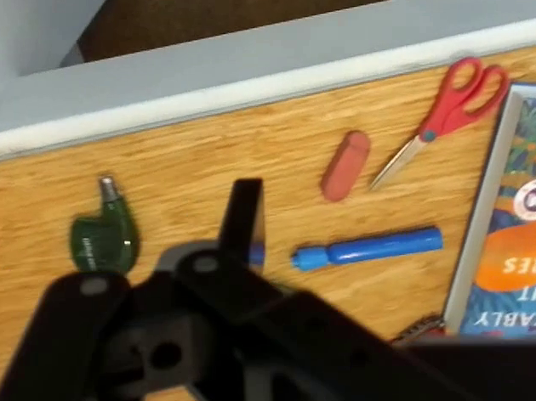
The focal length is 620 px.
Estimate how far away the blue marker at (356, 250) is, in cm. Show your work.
Actual size ≈ 12.4 cm
Opposite edges: (292, 261), (441, 237)
Size in the image = sqrt((441 - 292)^2 + (261 - 237)^2) = 151 px
Depth = focal length * actual size / size in the image = 620 * 12.4 / 151 = 50.9 cm
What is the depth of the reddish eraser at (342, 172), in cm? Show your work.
Actual size ≈ 5.9 cm
Opposite edges: (328, 200), (363, 133)
Size in the image = sqrt((363 - 328)^2 + (200 - 133)^2) = 76 px
Depth = focal length * actual size / size in the image = 620 * 5.9 / 76 = 48.1 cm
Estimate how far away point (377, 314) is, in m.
0.556
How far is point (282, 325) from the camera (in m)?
0.091
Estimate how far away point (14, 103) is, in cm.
48.9
